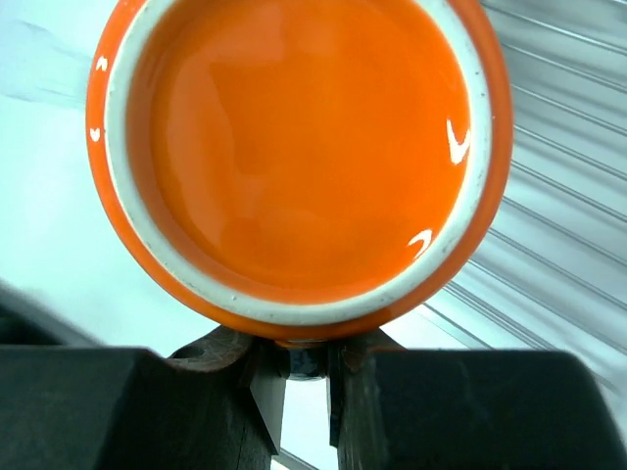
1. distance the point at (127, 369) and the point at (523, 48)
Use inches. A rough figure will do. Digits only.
14
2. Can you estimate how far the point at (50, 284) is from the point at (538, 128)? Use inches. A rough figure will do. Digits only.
24
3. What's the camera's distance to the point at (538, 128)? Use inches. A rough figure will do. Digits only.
12
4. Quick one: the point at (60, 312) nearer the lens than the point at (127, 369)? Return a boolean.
False
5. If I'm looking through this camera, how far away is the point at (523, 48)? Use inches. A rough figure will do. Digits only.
12
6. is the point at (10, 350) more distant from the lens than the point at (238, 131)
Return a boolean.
False
